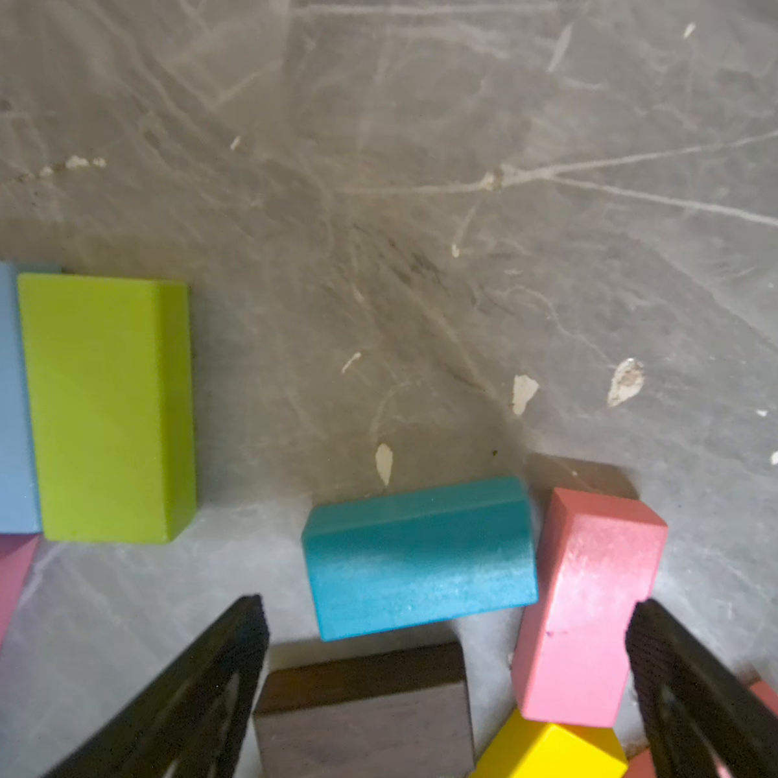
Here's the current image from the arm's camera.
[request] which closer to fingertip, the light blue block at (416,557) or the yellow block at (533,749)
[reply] light blue block
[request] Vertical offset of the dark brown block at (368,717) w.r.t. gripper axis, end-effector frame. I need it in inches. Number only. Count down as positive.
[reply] 2
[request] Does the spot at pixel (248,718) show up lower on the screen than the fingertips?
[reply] yes
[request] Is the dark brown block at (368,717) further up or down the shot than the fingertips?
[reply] down
